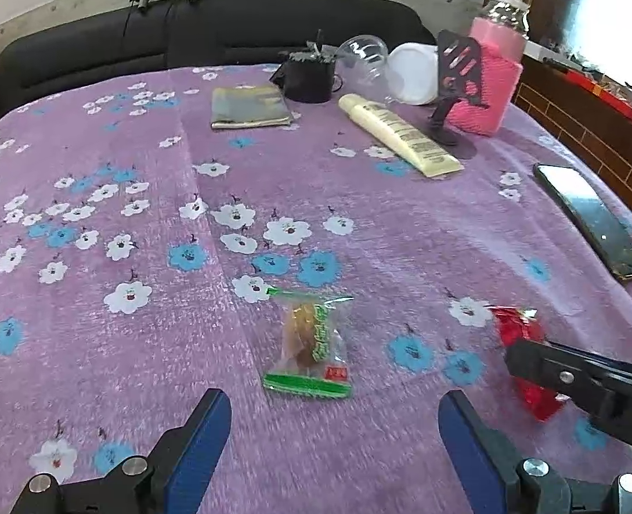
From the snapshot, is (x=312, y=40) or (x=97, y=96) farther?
(x=312, y=40)

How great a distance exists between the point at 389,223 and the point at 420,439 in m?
0.144

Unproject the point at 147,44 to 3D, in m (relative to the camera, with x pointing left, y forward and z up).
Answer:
(0.608, 1.015, 0.781)

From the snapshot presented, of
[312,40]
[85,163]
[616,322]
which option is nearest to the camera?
[616,322]

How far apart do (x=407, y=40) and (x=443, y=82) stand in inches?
47.01

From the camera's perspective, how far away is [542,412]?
134mm

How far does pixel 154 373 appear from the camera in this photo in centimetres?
14.5

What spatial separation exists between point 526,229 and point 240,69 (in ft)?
1.422

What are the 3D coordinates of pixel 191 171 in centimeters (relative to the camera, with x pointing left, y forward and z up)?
(9.7, 26.2, 6.8)

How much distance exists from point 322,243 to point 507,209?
17.0 cm

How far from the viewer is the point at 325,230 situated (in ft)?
0.735

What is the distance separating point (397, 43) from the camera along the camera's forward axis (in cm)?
123.1

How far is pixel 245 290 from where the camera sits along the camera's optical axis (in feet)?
0.600

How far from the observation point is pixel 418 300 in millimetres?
192

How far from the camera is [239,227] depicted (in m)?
0.217

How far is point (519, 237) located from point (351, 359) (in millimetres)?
179

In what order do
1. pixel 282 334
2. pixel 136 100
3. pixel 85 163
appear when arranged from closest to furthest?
pixel 282 334 < pixel 85 163 < pixel 136 100

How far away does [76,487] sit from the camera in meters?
0.058

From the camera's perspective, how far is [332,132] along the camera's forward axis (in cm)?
33.7

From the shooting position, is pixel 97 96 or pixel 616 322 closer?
pixel 616 322

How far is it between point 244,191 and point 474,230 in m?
0.168

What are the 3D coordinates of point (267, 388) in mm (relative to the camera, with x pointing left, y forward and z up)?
(21, 146, -57)

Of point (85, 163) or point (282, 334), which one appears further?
point (85, 163)
